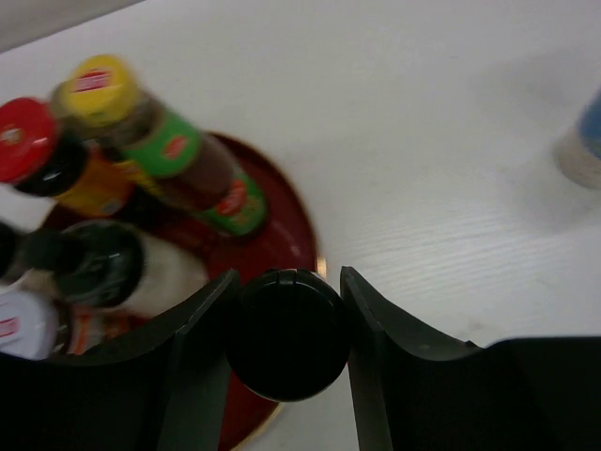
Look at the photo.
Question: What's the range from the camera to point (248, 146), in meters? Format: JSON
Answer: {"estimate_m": 0.333}

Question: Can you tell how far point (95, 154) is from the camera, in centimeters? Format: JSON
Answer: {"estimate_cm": 28.6}

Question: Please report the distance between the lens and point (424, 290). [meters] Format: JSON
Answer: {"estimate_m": 0.292}

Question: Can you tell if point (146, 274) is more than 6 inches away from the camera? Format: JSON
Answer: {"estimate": true}

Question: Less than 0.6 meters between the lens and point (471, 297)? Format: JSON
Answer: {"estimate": true}

